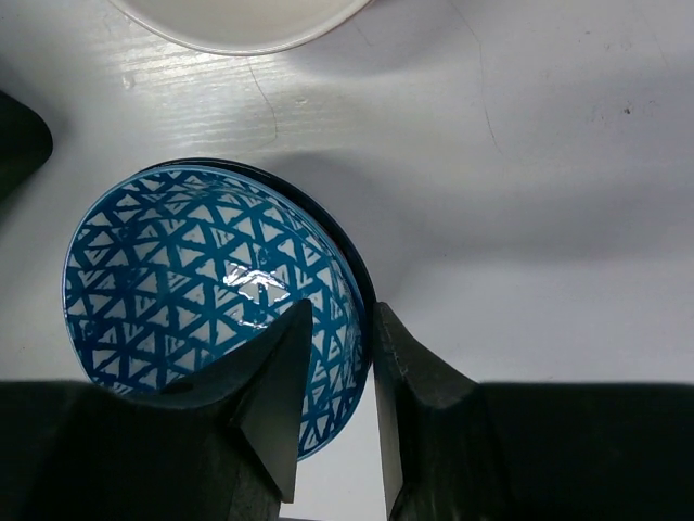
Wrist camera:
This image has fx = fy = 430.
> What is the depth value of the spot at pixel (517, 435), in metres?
0.031 m
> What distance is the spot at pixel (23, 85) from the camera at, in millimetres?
201 mm
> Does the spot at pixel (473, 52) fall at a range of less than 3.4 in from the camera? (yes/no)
No
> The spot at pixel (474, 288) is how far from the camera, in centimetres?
20.4 cm
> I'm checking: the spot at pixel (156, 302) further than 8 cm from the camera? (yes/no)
Yes
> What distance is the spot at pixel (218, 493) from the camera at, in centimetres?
6.1 cm
